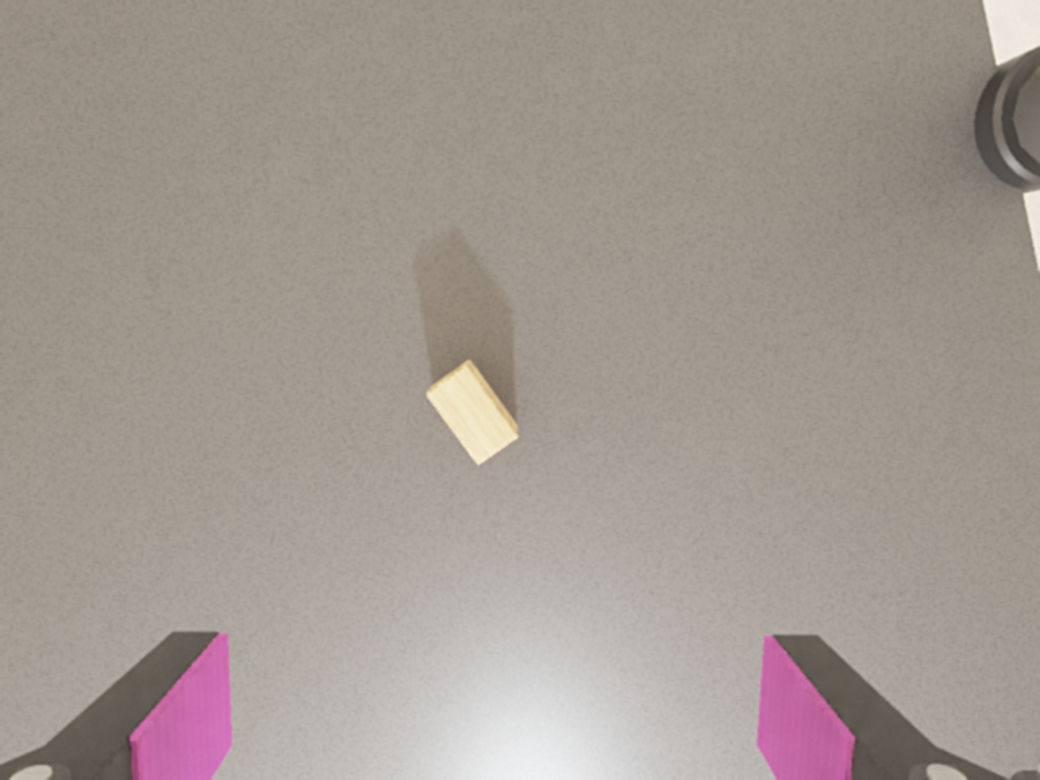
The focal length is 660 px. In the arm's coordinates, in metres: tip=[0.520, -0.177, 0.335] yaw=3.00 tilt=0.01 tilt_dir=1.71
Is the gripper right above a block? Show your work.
Block: pixel (473, 411)
Where the gripper would land: (500, 421)
Offset right in the image ≈ -0.017 m
Offset up in the image ≈ 0.006 m
Image right, in the arm's axes = (cos(yaw), sin(yaw)) = (cos(3.00), sin(3.00)) = (-0.990, 0.141)
Image up, in the arm's axes = (-sin(yaw), cos(yaw)) = (-0.141, -0.990)
Move = offset right · image right + offset up · image up = -0.017 · (-0.990, 0.141) + 0.006 · (-0.141, -0.990) = (0.016, -0.008) m
Target = tip + move = (0.520, -0.177) + (0.016, -0.008) = (0.536, -0.185) m
Length of the move = √(0.016² + (-0.008)²) = 0.018 m
Lined up (within 0.02 m)? 0.018 < 0.02, so yes
